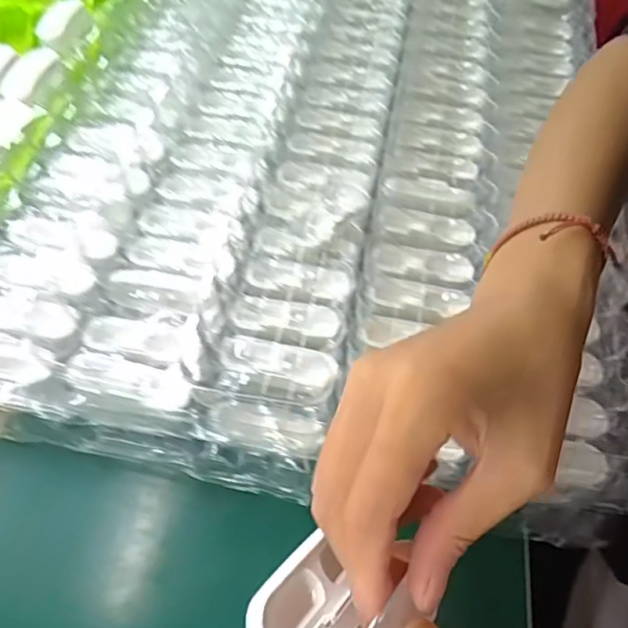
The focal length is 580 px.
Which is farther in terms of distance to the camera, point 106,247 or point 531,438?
point 106,247

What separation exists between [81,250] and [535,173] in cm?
26.6

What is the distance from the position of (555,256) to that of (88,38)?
396 mm

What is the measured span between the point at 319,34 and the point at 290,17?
1.35 inches

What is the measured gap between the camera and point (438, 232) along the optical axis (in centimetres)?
38.6

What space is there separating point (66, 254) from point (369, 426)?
0.833 feet

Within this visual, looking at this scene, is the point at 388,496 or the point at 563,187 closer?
the point at 388,496

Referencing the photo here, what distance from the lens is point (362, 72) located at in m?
0.492

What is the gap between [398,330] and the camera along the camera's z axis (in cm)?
34.8

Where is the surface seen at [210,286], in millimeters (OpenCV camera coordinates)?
(-61, -14, 353)

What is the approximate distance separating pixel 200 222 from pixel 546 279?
229 millimetres

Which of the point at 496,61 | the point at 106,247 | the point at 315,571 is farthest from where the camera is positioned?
the point at 496,61

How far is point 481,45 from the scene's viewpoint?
1.751ft

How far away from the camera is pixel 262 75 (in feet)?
1.583

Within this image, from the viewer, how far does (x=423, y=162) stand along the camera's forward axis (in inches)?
16.83

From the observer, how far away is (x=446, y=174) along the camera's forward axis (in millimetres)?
419

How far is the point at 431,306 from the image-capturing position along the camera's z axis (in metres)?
0.360

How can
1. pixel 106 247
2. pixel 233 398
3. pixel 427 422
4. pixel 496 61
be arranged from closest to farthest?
pixel 427 422 < pixel 233 398 < pixel 106 247 < pixel 496 61

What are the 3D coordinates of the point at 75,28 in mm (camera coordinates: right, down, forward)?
(-197, -233, 525)

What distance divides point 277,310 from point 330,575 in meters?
0.179

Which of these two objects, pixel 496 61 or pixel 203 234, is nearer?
pixel 203 234

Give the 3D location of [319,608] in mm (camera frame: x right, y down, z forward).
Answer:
(2, 104, 194)

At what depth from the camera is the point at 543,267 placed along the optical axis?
22.2 centimetres
